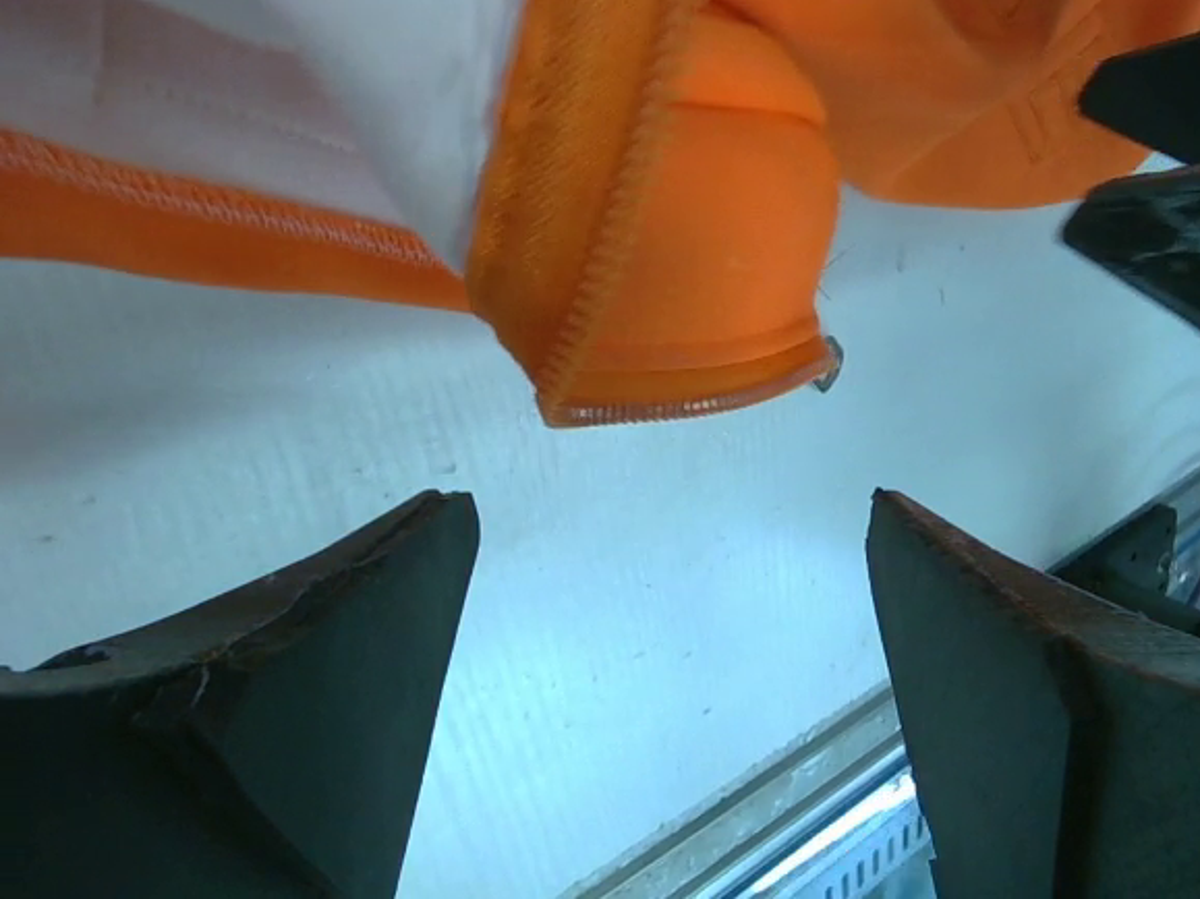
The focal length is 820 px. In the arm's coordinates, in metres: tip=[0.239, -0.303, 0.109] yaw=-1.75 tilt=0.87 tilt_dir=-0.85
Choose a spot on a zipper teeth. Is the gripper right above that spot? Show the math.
Zipper teeth: pixel (146, 189)
Where the gripper would land: (470, 412)
Offset right in the picture: about -0.069 m
Offset up in the picture: about 0.058 m
Picture right, in the arm's axes = (cos(yaw), sin(yaw)) = (cos(-1.75), sin(-1.75)) = (-0.178, -0.984)
Picture up, in the arm's axes = (-sin(yaw), cos(yaw)) = (0.984, -0.178)
Move = offset right * picture right + offset up * picture up = -0.069 * (-0.178, -0.984) + 0.058 * (0.984, -0.178) = (0.069, 0.058) m
New position = tip + move = (0.239, -0.303) + (0.069, 0.058) = (0.308, -0.245) m
Length of the move = sqrt(0.069^2 + 0.058^2) = 0.090 m
Lined up (within 0.02 m)? 0.090 >= 0.02, so no
